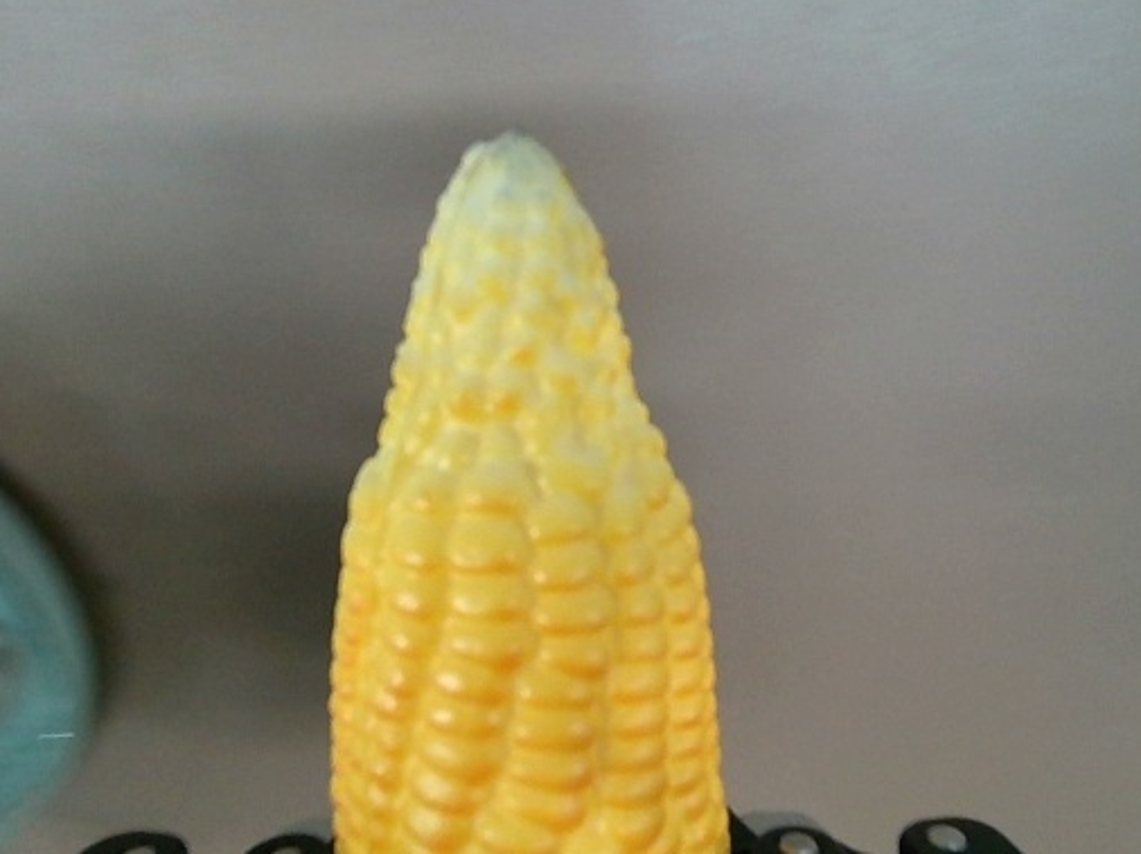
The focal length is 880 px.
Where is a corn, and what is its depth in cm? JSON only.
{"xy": [531, 823], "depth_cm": 9.6}
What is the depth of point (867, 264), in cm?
30.5
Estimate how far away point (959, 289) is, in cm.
30.6
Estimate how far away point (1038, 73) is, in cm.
27.6
